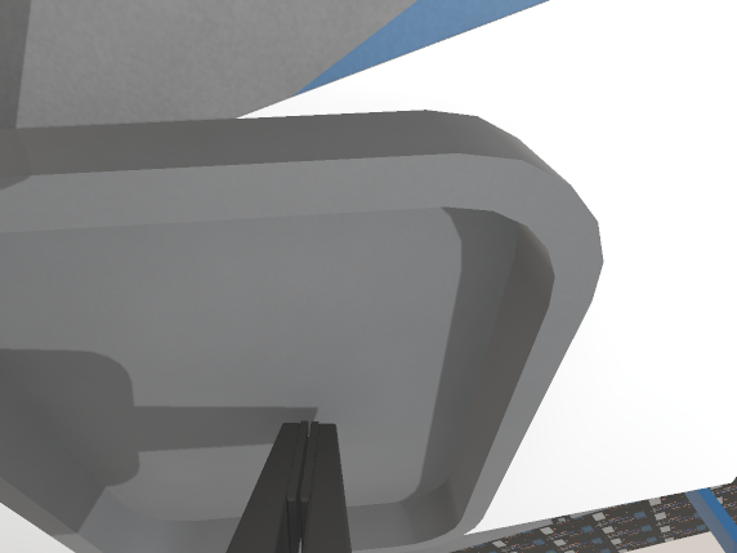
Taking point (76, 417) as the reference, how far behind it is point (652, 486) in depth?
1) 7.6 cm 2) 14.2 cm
1
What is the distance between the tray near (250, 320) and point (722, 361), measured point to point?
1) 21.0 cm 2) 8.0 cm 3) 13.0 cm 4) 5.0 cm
3
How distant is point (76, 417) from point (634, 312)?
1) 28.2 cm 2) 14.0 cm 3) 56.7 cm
2
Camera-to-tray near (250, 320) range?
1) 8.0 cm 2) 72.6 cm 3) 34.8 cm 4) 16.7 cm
1
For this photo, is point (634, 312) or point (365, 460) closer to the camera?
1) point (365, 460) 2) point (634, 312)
2
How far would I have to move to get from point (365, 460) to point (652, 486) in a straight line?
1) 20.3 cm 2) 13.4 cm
2
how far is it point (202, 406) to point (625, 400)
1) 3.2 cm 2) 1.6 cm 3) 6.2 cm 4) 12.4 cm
4
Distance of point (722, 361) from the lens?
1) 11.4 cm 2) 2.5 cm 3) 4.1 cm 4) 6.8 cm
1
